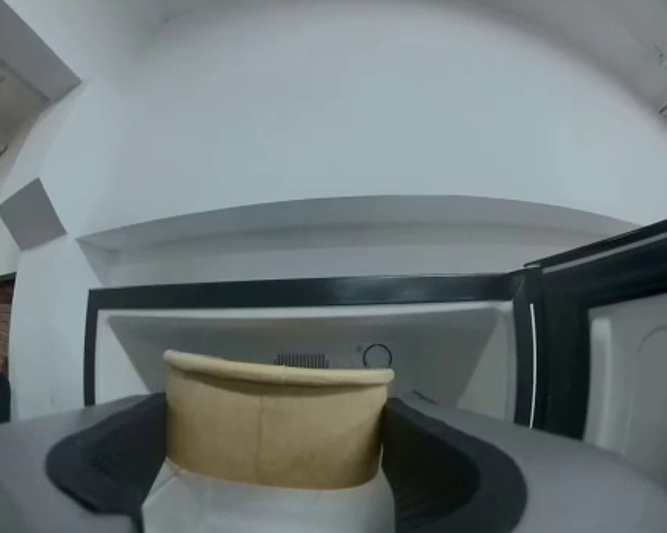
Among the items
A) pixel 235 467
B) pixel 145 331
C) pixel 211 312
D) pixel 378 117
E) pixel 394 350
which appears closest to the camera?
pixel 235 467

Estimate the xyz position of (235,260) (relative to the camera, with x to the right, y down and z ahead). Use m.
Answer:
(-0.269, -0.021, 0.608)

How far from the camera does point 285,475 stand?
56 millimetres

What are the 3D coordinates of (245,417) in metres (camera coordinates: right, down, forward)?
(-0.026, 0.047, 0.059)

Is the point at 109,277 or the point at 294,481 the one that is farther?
the point at 109,277

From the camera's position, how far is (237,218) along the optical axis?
54.2 cm

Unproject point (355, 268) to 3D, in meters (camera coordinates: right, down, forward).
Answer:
(0.059, 0.004, 0.625)

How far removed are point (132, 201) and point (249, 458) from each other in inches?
28.44

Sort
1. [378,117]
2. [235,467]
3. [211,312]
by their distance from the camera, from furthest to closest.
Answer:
[378,117] > [211,312] > [235,467]

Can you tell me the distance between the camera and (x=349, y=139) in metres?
0.56

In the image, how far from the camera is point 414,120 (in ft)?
1.94

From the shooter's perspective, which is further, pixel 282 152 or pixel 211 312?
pixel 282 152

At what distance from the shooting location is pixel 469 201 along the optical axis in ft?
1.82

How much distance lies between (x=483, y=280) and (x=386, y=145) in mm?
484

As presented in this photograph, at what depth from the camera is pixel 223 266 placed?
1.967ft

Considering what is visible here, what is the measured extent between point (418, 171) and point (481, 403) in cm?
50.0

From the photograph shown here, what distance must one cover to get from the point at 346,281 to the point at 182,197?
532 millimetres

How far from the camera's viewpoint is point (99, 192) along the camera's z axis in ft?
1.62

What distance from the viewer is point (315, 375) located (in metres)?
0.07

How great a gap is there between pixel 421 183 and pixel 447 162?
11.2 centimetres

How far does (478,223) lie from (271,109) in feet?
2.19

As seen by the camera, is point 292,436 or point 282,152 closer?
point 292,436

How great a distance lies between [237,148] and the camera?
1.774 ft
